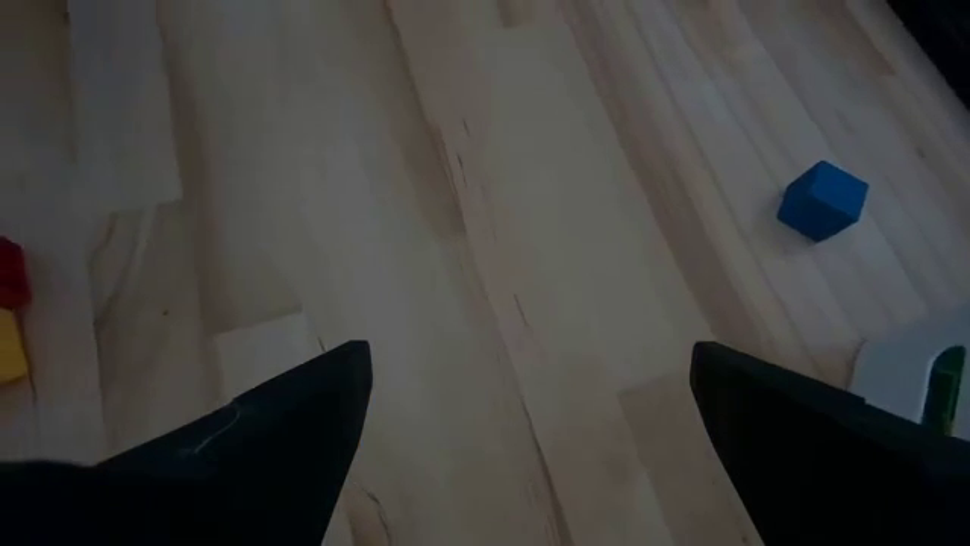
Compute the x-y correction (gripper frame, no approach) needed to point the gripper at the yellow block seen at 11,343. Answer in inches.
It's 8.7 inches to the left and 1.8 inches down.

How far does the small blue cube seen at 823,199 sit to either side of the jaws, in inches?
Best guess: 6.9 inches to the right.

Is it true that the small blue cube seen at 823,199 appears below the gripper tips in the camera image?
No.

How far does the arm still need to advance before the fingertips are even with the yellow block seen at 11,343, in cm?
Approx. 9.3 centimetres.

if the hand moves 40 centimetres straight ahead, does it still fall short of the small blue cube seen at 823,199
No.

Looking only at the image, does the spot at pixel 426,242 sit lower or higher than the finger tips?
In the image, the spot at pixel 426,242 appears higher than the finger tips.

